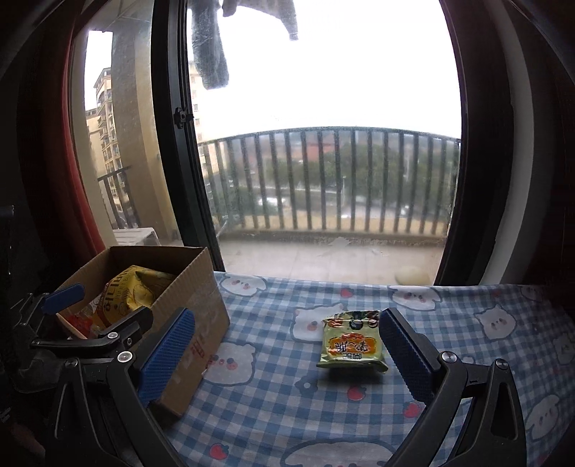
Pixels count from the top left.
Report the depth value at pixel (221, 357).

Around 288 mm.

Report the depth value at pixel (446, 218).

Around 481 mm.

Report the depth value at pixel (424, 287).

Around 359 mm.

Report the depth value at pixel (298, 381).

Around 248 mm.

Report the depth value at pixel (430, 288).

Around 354 mm.

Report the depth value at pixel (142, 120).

Around 1707 mm.

